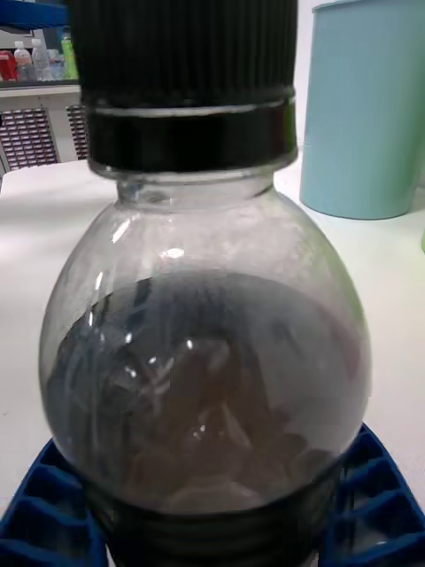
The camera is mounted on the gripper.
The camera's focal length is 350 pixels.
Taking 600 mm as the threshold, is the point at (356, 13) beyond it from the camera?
no
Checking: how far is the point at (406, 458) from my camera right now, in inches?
6.9 in
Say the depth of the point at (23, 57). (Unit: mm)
1377 mm
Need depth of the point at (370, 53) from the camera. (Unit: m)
0.343 m
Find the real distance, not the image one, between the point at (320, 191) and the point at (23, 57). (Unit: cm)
151.0 cm
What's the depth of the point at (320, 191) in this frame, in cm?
44.8 cm
